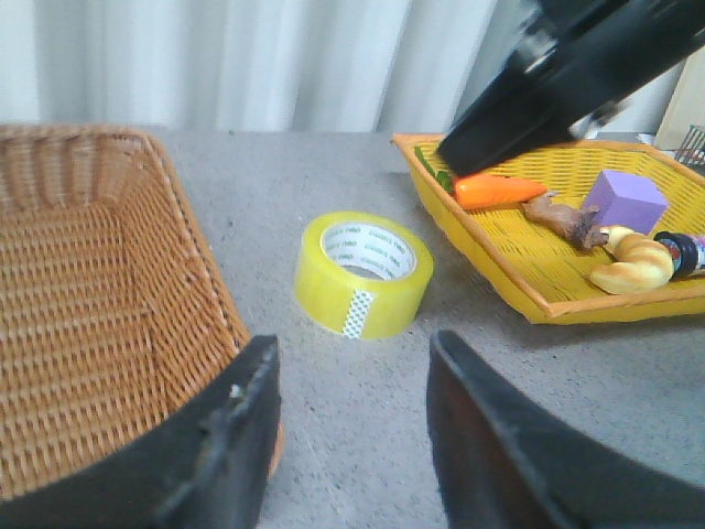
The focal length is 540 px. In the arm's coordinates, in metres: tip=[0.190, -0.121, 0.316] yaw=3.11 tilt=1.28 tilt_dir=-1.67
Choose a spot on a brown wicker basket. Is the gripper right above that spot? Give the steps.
Brown wicker basket: pixel (121, 322)
Where the gripper would land: below the image
Error right in the image ≈ -0.101 m
Error up in the image ≈ 0.179 m
Image right, in the arm's axes = (cos(yaw), sin(yaw)) = (cos(3.11), sin(3.11)) = (-1.000, 0.032)
Image up, in the arm's axes = (-sin(yaw), cos(yaw)) = (-0.032, -1.000)
Move = error right × image right + error up × image up = -0.101 × (-1.000, 0.032) + 0.179 × (-0.032, -1.000) = (0.095, -0.182) m
Goal = tip + move = (0.190, -0.121) + (0.095, -0.182) = (0.285, -0.303) m
Length of the move = √(0.095² + (-0.182)²) = 0.205 m
Lined up (within 0.02 m)? 0.205 ≥ 0.02, so no
